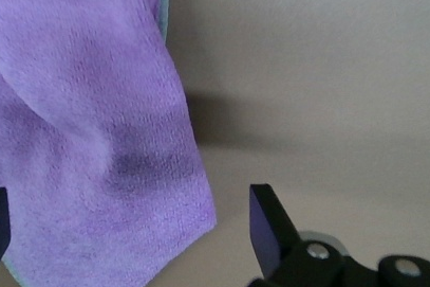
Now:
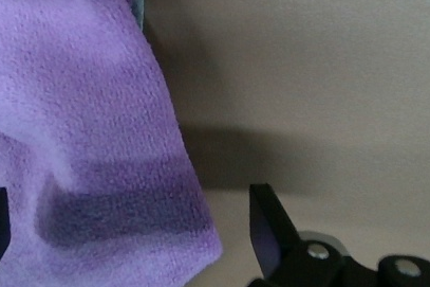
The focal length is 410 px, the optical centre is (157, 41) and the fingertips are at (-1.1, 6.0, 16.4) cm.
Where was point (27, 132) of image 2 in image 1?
[76, 124]
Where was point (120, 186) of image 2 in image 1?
[149, 166]
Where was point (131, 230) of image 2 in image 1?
[152, 200]
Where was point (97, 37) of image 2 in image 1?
[134, 54]
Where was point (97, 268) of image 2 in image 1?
[123, 230]
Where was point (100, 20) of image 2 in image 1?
[140, 42]
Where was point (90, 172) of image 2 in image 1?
[128, 154]
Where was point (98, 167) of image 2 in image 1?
[134, 151]
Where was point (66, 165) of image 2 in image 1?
[109, 149]
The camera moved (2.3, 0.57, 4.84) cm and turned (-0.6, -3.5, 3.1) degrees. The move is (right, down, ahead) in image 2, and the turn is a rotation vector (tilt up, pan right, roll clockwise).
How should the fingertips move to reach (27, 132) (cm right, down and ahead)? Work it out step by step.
Match in image 1: (76, 124)
Lens distortion: small
Without the rotation = (76, 124) rotated by (0.6, 3.5, -3.1) degrees = (106, 122)
Disparity in x = 106 - 27 = 79 px
Pixels from centre = 106 - 157 = -51 px
Depth = (focal length × move right - pixels from centre × move ahead) / disparity = (410 × 2.3 - (-51) × 4.84) / 79 = (943 - (-246.84)) / 79 = 1189.84 / 79 = 15.1 cm
Right of the camera = (x - centre x) × depth / focal length = (27 - 157) × 15.1 / 410 = -4.8 cm
Down from the camera = (y - centre y) × depth / focal length = (132 - 41) × 15.1 / 410 = 3.4 cm
From the fingertips = (right, down, depth) - fingertips = (-4.8, 3.4, 15.1) - (-1.1, 6.0, 16.4) = (-3.7, -2.6, -1.3) cm
Is that point where the fingertips would close? no
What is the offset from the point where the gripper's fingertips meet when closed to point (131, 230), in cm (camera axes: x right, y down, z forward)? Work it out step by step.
Match in image 1: (152, 200)
Lens distortion: small
Without the rotation = (152, 200) rotated by (0.6, 3.5, -3.1) degrees = (185, 195)
Disparity in x = 185 - 131 = 54 px
Pixels from centre = 185 - 157 = 28 px
Depth = (focal length × move right - pixels from centre × move ahead) / disparity = (410 × 2.3 - 28 × 4.84) / 54 = (943 - 135.52) / 54 = 807.48 / 54 = 15.0 cm
Right of the camera = (x - centre x) × depth / focal length = (131 - 157) × 15.0 / 410 = -1.0 cm
Down from the camera = (y - centre y) × depth / focal length = (230 - 41) × 15.0 / 410 = 6.9 cm
From the fingertips = (right, down, depth) - fingertips = (-1.0, 6.9, 15.0) - (-1.1, 6.0, 16.4) = (0.1, 0.9, -1.4) cm
Is that point where the fingertips would close? yes
